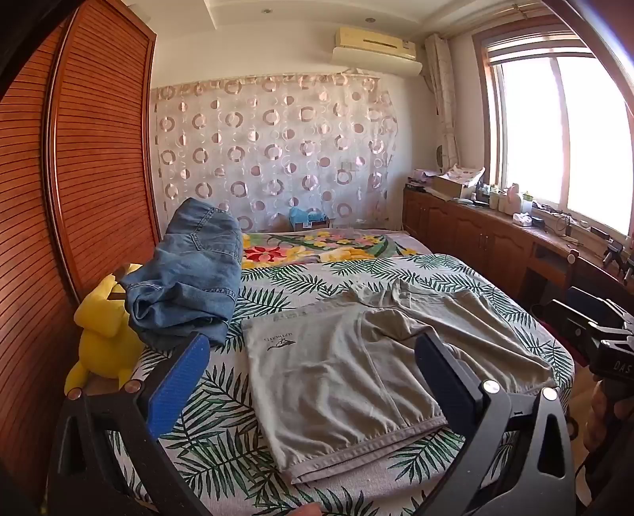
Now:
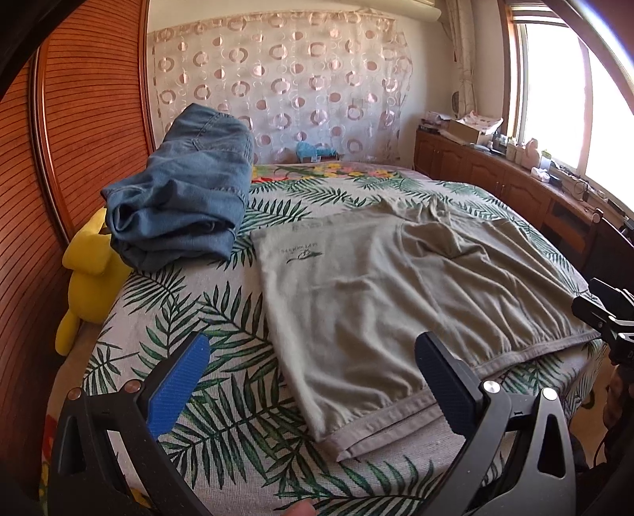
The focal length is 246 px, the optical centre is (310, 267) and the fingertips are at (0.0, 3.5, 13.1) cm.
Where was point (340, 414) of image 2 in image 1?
[296, 456]
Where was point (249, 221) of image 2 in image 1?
[239, 310]
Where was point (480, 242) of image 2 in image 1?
[432, 321]
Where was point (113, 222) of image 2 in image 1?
[133, 311]
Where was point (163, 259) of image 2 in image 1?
[173, 342]
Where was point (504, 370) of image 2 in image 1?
[433, 430]
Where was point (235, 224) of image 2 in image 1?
[228, 318]
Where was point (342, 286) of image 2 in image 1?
[307, 369]
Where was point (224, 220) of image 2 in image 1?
[219, 316]
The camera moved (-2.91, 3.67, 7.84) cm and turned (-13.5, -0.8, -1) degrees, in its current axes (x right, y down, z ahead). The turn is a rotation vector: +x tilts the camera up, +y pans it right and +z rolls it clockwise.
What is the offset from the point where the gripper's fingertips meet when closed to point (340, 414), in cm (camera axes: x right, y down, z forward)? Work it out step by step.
Same point in image 1: (296, 456)
Lens distortion: too large to triangulate
Estimated depth ≈ 12.6 cm
Right of the camera ≈ 1.7 cm
Down from the camera ≈ 8.7 cm
From the fingertips = (right, down, depth) − fingertips = (1.7, 8.7, 12.6) − (0.0, 3.5, 13.1) = (1.7, 5.2, -0.5) cm
Between the fingers? no
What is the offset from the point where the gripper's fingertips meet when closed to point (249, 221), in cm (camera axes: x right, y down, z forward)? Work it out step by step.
Same point in image 1: (239, 310)
Lens distortion: too large to triangulate
Estimated depth ≈ 31.4 cm
Right of the camera ≈ -8.2 cm
Down from the camera ≈ -6.0 cm
From the fingertips = (right, down, depth) − fingertips = (-8.2, -6.0, 31.4) − (0.0, 3.5, 13.1) = (-8.2, -9.5, 18.3) cm
Between the fingers? no
